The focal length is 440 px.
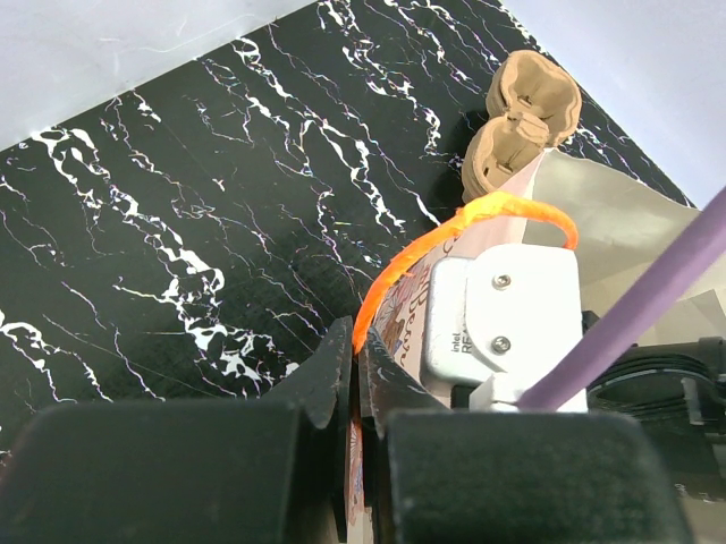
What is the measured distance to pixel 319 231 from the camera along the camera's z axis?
0.448 metres

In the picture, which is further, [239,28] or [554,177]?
[239,28]

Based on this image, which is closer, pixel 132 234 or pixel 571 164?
pixel 571 164

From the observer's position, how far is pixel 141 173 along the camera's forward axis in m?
0.413

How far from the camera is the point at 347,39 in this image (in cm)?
53.6

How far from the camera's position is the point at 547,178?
208 mm

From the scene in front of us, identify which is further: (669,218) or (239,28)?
(239,28)

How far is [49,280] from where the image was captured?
0.364 metres

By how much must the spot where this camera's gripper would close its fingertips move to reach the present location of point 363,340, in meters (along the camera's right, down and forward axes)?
(0.002, -0.001, -0.025)

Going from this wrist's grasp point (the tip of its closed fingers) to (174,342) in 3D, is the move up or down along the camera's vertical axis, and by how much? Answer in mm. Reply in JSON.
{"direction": "down", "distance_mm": 38}

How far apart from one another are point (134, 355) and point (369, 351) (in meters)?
0.320

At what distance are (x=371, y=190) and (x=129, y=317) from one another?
0.871ft

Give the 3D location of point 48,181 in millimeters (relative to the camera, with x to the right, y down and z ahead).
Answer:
(-280, -84, 387)

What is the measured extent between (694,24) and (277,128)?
536 mm

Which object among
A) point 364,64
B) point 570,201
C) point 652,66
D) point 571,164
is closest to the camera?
point 571,164

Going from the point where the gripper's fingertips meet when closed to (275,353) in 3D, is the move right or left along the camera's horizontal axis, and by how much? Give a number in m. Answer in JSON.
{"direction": "left", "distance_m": 0.079}

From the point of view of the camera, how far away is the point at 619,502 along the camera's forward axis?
30mm

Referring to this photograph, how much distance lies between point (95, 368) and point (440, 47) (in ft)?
1.775

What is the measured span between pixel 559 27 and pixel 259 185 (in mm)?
526

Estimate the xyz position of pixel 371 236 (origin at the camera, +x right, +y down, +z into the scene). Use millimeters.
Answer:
(7, -42, 464)

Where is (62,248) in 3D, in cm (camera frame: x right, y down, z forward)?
(-25.8, -2.3, 37.5)

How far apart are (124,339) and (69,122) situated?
0.214 metres

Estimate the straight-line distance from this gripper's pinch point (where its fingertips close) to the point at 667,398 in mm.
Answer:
112

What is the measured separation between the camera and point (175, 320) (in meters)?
0.383

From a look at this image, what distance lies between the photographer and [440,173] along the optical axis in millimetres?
514

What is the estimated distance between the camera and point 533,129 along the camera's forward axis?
0.479 metres

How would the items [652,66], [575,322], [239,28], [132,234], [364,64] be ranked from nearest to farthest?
[575,322] < [132,234] < [239,28] < [364,64] < [652,66]
